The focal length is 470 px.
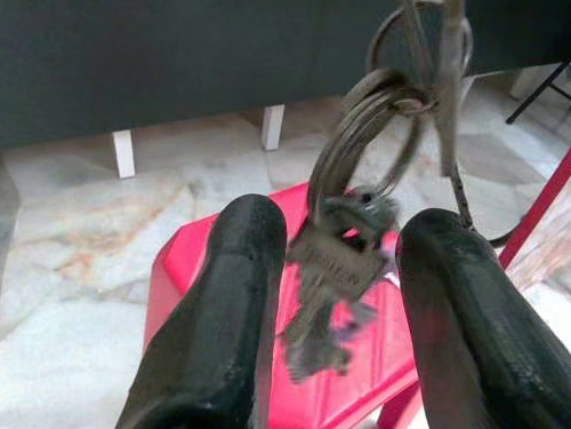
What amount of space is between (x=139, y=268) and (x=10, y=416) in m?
0.351

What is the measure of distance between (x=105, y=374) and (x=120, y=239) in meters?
0.321

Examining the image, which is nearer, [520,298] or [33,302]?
[520,298]

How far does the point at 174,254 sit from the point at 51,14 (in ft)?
1.722

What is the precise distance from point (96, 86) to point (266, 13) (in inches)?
14.41

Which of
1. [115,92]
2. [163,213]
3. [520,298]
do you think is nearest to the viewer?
[520,298]

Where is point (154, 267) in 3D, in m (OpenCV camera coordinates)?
(-0.149, 0.060, 0.537)

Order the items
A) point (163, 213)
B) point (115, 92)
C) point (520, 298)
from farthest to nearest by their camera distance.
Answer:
point (163, 213)
point (115, 92)
point (520, 298)

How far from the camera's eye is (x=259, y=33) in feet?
3.198

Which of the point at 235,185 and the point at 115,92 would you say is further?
the point at 235,185

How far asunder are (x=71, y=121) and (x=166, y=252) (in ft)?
1.771

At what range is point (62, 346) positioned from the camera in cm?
89.0

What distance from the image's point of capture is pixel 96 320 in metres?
0.933

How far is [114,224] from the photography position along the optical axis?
1.101m

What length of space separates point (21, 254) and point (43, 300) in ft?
0.439

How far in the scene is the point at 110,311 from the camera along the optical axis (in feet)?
3.118

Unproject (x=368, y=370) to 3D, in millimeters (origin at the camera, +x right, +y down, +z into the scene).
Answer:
(81, 151, 446)

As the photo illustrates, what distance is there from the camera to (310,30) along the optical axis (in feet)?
3.373

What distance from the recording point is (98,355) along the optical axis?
887mm

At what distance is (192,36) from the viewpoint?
2.980 feet

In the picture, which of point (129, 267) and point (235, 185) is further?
point (235, 185)

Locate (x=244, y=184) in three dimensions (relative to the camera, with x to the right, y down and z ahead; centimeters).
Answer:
(-10.8, -7.9, 125.8)

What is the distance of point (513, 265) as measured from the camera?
666mm
